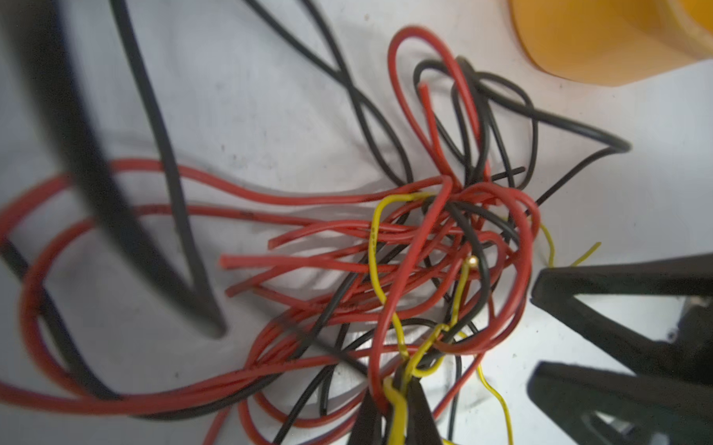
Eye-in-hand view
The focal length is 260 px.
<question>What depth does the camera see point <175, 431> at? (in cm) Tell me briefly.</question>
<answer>Roughly 9 centimeters from the viewpoint.</answer>
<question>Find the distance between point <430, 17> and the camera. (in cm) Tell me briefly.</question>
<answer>Around 14 centimeters.</answer>
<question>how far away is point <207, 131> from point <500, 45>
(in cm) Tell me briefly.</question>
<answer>Estimated: 17 centimeters.</answer>
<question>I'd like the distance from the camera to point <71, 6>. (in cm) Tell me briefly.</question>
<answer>Roughly 8 centimeters from the viewpoint.</answer>
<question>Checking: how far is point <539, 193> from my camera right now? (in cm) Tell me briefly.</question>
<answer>Close to 17 centimeters.</answer>
